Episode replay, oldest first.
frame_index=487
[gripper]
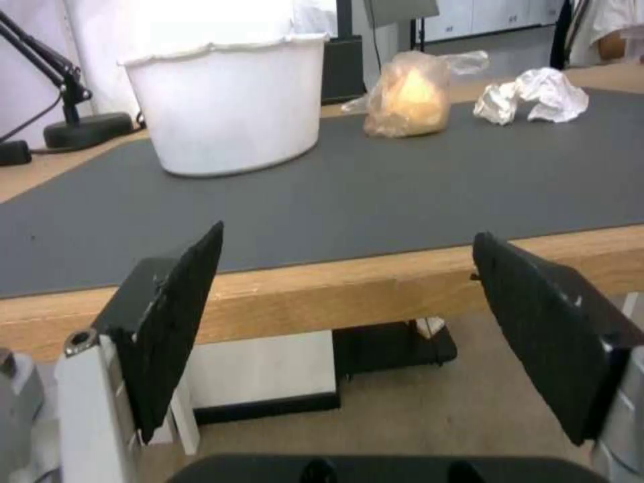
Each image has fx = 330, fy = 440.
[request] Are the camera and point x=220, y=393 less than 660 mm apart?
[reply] No
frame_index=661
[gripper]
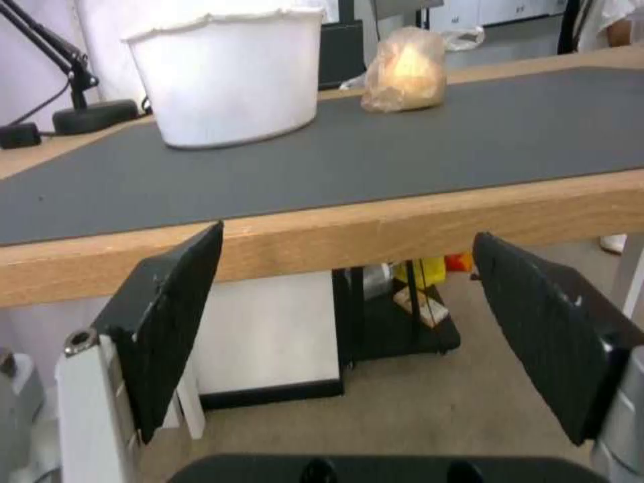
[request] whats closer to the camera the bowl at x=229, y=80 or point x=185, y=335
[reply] Point x=185, y=335
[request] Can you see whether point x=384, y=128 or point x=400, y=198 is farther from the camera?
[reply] Point x=384, y=128
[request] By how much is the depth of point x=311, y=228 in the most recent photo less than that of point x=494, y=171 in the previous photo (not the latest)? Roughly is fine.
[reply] 98 mm
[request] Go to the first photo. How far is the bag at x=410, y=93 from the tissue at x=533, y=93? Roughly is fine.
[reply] 146 mm
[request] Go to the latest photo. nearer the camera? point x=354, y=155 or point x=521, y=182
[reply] Point x=521, y=182
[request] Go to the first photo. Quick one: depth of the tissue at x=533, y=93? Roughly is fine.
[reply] 383 mm
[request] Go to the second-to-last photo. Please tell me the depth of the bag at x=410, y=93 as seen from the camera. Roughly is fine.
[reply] 386 mm
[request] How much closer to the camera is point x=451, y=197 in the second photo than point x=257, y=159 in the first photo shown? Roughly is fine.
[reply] 151 mm
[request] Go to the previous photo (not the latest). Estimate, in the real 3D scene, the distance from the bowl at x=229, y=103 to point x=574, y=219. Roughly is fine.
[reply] 286 mm
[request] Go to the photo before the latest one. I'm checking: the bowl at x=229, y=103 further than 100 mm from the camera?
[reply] Yes
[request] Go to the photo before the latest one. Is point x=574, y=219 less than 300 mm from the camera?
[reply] Yes
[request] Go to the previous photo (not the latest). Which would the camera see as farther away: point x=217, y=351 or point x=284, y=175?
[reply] Point x=217, y=351
